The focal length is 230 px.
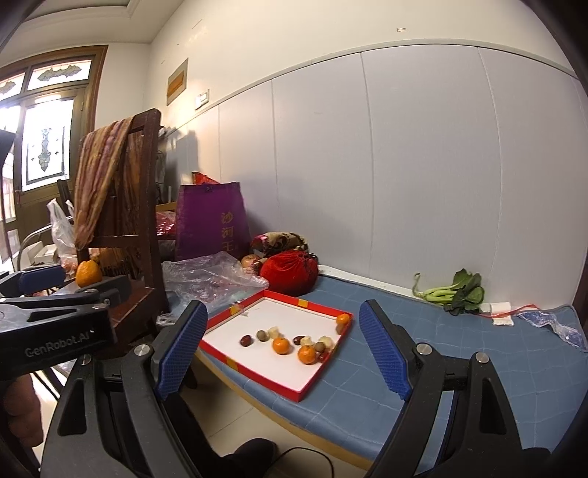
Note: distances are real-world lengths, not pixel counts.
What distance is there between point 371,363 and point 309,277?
31.9cm

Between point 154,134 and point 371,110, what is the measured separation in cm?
62.4

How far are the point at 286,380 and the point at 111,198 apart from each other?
0.64 m

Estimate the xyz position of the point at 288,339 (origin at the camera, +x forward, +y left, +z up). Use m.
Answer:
(0.449, -0.014, -0.211)

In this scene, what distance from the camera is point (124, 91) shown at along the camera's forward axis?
1.71 meters

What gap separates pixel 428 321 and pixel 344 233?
39.4 centimetres

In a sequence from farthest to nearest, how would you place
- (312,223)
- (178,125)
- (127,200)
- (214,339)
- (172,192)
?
(172,192)
(178,125)
(312,223)
(127,200)
(214,339)

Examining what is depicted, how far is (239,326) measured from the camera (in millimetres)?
493

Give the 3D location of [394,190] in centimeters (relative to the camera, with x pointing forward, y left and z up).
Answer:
(58.4, -32.2, 14.3)

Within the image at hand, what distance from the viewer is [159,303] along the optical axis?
0.52 metres

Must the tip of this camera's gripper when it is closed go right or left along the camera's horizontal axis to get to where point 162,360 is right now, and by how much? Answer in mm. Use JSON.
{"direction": "left", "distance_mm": 46}

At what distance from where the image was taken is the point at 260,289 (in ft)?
2.05

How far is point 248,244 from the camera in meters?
0.85

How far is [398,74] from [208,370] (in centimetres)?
121.9

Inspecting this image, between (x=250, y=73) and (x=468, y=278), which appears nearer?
(x=468, y=278)

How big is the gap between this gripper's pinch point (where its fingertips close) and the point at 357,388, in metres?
0.30

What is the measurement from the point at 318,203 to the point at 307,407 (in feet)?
2.08

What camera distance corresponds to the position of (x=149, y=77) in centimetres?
173.3

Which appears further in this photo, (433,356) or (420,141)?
(420,141)

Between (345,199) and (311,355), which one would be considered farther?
(345,199)

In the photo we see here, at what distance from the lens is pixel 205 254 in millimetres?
719

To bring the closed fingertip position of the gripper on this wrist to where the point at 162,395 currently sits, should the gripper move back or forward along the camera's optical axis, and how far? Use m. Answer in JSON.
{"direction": "back", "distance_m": 0.072}

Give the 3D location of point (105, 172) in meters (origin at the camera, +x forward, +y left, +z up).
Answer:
(0.495, 0.524, 0.201)

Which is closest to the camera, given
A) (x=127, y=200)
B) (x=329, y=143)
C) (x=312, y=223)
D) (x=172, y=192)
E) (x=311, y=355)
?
(x=311, y=355)

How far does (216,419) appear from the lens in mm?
537

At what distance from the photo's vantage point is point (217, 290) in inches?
23.83

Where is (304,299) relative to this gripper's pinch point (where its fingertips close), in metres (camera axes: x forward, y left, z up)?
(0.488, -0.060, -0.130)
